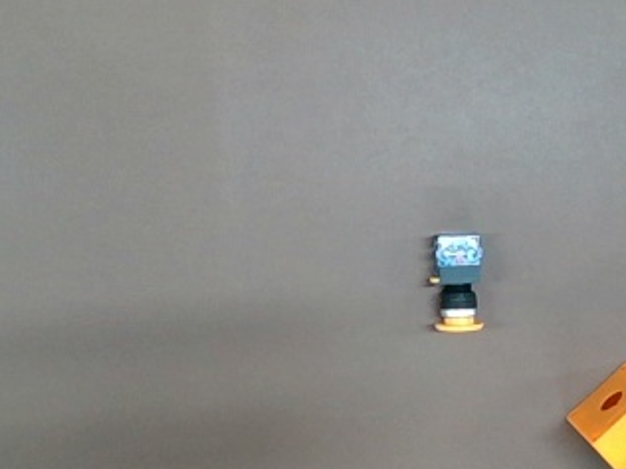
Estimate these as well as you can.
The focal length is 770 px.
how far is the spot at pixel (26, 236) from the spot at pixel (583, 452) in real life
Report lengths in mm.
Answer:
approx. 490 millimetres
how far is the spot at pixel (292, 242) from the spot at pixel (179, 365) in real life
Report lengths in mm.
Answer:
approx. 138 millimetres
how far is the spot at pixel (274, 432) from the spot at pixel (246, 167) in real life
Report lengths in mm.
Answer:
approx. 218 millimetres
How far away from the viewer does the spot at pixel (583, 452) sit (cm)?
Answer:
approx. 61.6 centimetres
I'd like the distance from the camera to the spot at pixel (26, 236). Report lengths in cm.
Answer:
approx. 63.2 centimetres
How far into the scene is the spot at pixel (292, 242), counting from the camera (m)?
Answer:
approx. 0.620 metres
